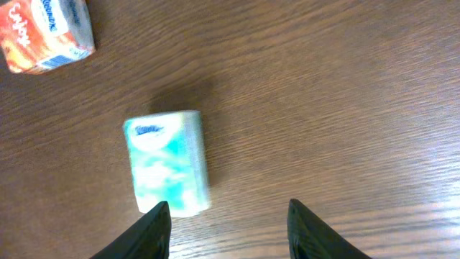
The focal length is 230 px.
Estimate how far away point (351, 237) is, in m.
0.17
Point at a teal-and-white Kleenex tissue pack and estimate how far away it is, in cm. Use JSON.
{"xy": [163, 135], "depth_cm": 15.5}
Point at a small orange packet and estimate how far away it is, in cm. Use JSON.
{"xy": [47, 40], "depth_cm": 18.2}
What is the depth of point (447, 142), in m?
0.15
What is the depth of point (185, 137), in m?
0.16
